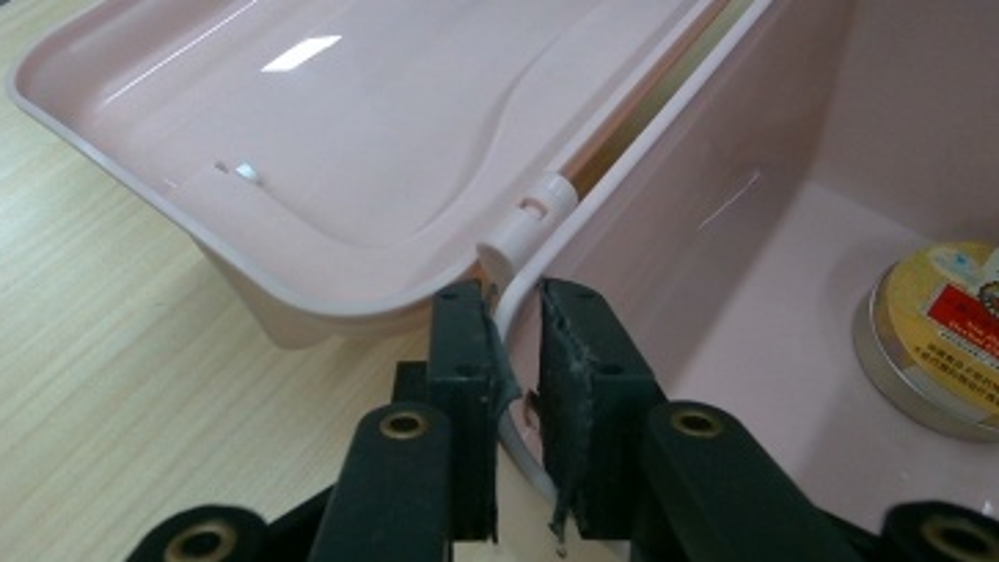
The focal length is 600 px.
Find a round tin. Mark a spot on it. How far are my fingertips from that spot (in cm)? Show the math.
Where the fingertips would meet: at (516, 326), depth: about 11.4 cm
Round tin: at (953, 315), depth: about 20.8 cm
Ahead = object depth - fingertip depth = 20.8 - 11.4 = 9.4 cm
Right of the fingertips: about 16.2 cm
Down from the fingertips: about 0.3 cm
Distance = sqrt(ahead^2 + right^2 + down^2) = sqrt(9.4^2 + 16.2^2 + 0.3^2) = 18.7 cm
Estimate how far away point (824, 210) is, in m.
0.256
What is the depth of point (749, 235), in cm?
25.1
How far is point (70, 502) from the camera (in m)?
0.208
